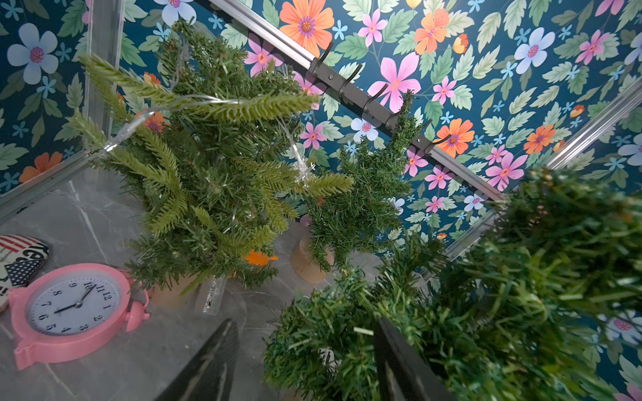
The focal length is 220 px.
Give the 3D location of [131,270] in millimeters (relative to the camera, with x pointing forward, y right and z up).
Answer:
(197, -157, -56)

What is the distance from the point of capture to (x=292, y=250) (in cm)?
62.1

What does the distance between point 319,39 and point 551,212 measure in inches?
20.44

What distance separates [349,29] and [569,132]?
2.357ft

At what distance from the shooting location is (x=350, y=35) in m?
0.501

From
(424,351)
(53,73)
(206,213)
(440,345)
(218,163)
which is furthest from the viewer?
(53,73)

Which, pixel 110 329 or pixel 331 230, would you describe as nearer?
pixel 110 329

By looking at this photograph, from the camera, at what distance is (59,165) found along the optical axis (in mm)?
439

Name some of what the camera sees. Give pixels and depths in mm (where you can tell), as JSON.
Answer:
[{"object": "pink clock", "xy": [72, 309], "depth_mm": 281}, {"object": "flag-print heart", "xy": [20, 256]}, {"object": "snowflake", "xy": [303, 169], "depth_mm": 220}]

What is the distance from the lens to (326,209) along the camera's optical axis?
0.478 metres

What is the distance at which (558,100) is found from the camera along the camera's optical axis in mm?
609

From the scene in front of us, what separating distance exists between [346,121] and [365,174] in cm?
23.0

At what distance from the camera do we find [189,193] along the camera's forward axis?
21.3 cm

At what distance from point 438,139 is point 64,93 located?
34.59 inches

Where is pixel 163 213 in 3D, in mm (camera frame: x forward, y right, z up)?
(197, -129, -9)

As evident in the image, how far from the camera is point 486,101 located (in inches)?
23.52

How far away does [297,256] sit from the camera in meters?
0.573
